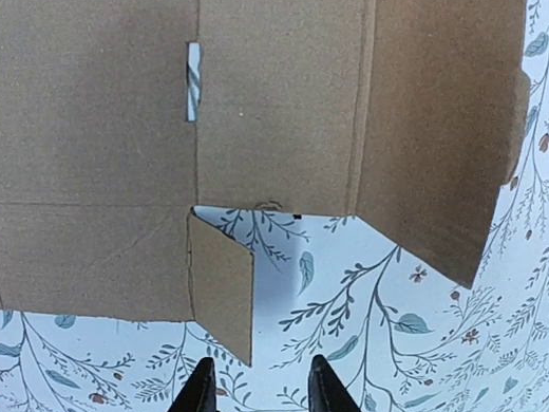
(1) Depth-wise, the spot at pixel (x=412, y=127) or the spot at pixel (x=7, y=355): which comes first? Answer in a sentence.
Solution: The spot at pixel (x=412, y=127) is closer to the camera.
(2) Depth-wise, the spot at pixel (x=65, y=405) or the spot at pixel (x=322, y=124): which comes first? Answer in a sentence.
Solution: The spot at pixel (x=322, y=124) is closer to the camera.
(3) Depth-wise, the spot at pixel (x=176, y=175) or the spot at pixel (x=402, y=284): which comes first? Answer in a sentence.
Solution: The spot at pixel (x=176, y=175) is closer to the camera.
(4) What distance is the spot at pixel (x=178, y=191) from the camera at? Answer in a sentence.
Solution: I'd estimate 0.142 metres.
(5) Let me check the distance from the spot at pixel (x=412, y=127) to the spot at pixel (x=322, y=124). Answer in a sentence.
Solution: My estimate is 0.042 metres.
